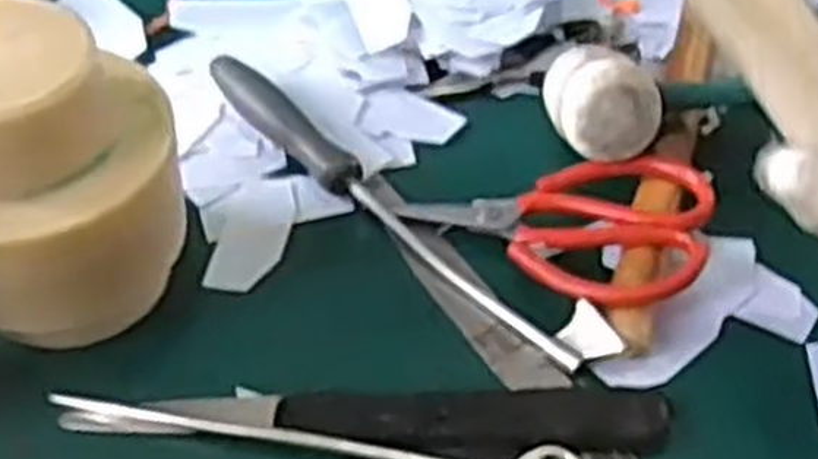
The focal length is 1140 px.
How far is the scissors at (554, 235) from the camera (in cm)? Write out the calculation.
Edge pixels: (401, 215), (714, 187)
Actual span across the view: about 14.4 cm
Apparent span = sqrt((714 - 401)^2 + (215 - 187)^2) = 314 px
Depth = focal length * actual span / apparent span = 1140 * 14.4 / 314 = 52.3 cm
